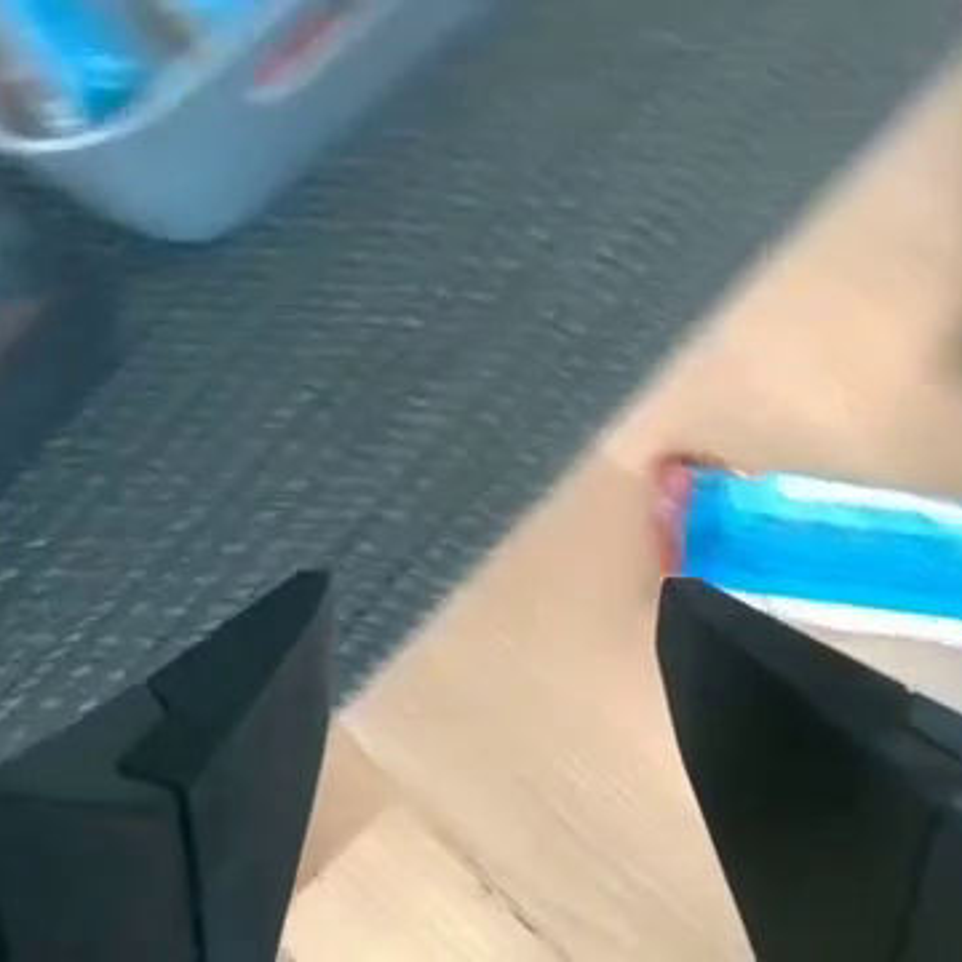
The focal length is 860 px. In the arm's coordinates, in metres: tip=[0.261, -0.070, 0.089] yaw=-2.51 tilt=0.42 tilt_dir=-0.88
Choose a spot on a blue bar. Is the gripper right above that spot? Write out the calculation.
Blue bar: at (933, 567)
Going straight down, the gripper lands at: (485, 584)
Offset right in the image ≈ 0.095 m
Offset up in the image ≈ 0.004 m
Image right, in the arm's axes = (cos(yaw), sin(yaw)) = (cos(-2.51), sin(-2.51)) = (-0.807, -0.590)
Image up, in the arm's axes = (-sin(yaw), cos(yaw)) = (0.590, -0.807)
Move = offset right · image right + offset up · image up = 0.095 · (-0.807, -0.590) + 0.004 · (0.590, -0.807) = (-0.074, -0.059) m
Target = tip + move = (0.261, -0.070) + (-0.074, -0.059) = (0.187, -0.129) m
Length of the move = √((-0.074)² + (-0.059)²) = 0.095 m
Lined up (within 0.02 m)? 0.095 ≥ 0.02, so no
